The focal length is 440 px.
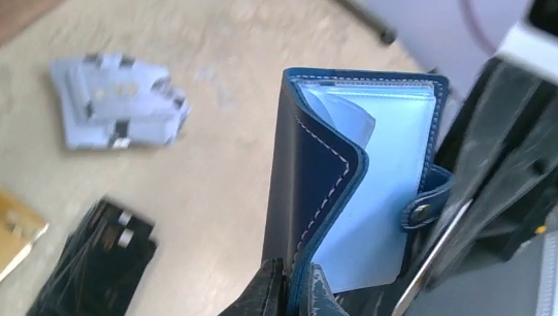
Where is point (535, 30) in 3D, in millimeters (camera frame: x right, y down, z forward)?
(137, -68, 229)

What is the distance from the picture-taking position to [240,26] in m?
0.607

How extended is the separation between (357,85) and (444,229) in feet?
0.269

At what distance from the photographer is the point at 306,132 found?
0.125 m

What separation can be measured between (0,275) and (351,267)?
312 mm

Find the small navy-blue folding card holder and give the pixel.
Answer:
(358, 182)

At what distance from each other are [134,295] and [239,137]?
21.8cm

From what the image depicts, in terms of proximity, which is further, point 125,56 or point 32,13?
point 125,56

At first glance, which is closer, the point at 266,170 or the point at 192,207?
the point at 192,207

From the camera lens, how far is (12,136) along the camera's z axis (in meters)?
0.420

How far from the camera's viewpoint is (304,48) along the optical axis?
66.0 centimetres

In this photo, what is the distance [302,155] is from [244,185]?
0.411 metres

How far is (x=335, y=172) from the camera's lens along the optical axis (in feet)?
0.379

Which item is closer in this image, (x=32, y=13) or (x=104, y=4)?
(x=32, y=13)

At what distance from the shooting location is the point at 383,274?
18.4cm

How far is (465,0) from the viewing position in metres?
0.699

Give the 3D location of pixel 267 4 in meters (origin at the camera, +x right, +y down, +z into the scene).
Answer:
(-0.014, -0.214, 0.645)

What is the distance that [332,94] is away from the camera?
0.158 meters
